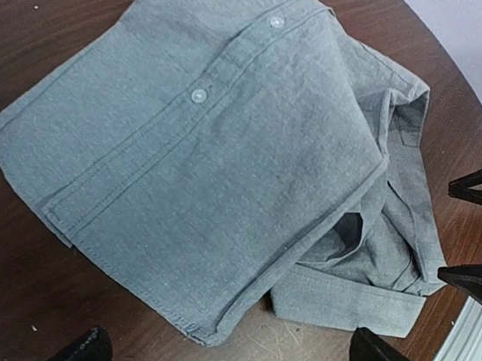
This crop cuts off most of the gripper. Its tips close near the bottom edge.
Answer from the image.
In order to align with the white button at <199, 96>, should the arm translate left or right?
Left.
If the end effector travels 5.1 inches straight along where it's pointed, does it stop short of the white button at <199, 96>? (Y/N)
Y.
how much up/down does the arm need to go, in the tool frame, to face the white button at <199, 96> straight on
Up: 2.7 inches.
